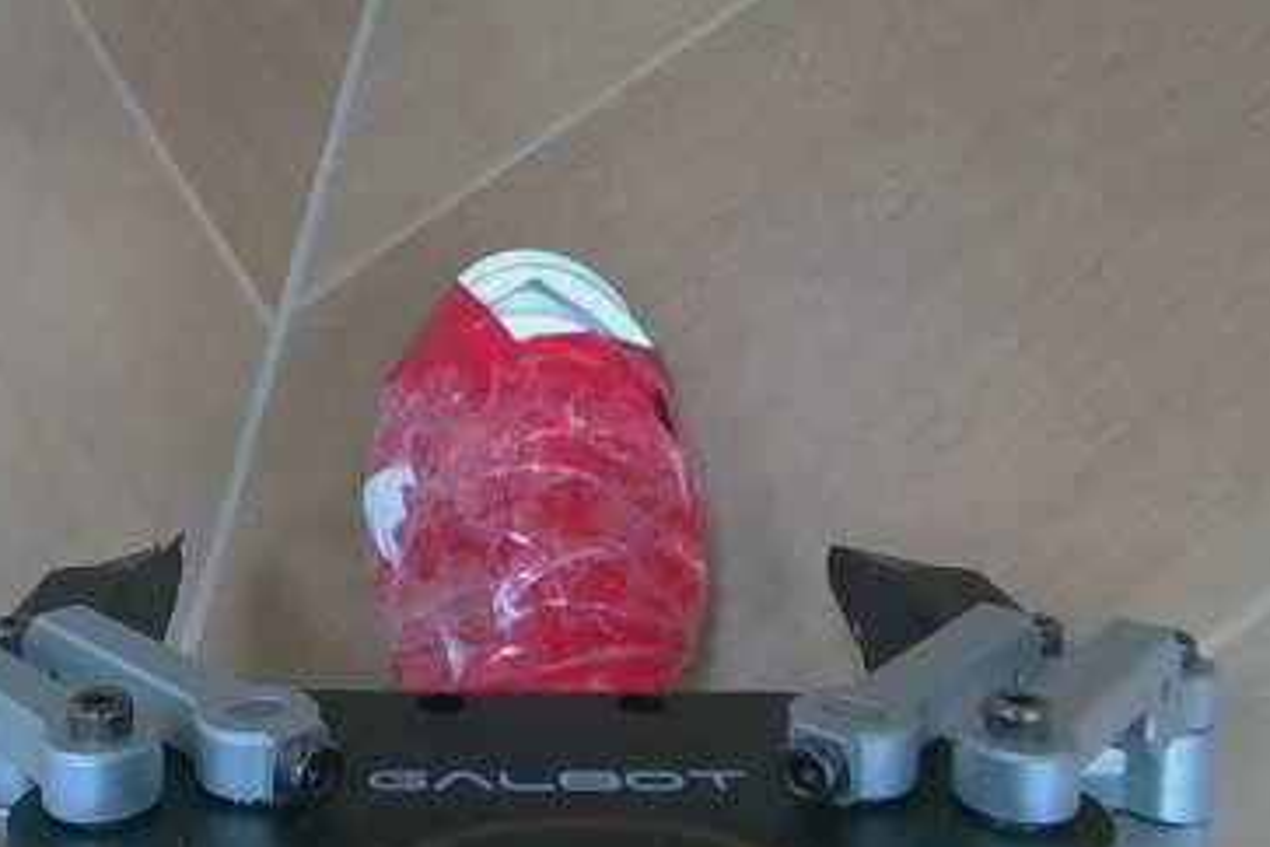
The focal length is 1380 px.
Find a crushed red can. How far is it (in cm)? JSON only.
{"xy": [530, 481], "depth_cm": 20.6}
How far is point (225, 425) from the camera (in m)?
0.264
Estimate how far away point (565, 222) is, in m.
0.265
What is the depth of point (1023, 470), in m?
0.224
